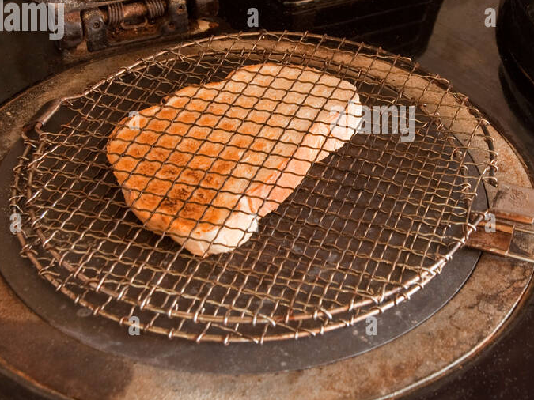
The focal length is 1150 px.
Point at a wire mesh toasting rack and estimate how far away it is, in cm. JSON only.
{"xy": [324, 217], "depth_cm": 65.4}
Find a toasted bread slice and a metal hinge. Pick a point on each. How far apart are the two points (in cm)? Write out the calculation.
Toasted bread slice: at (229, 151), depth ≈ 67.5 cm
Metal hinge: at (137, 18), depth ≈ 75.7 cm
Gap in the image plane ≈ 11.3 cm
Depth gap = 75.7 - 67.5 = 8.2 cm
Straight-line distance = sqrt(gap in the image plane^2 + depth gap^2) = sqrt(11.3^2 + 8.2^2) = 14.0 cm
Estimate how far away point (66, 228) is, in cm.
63.1
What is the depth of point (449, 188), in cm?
67.5
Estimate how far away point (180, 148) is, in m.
0.672
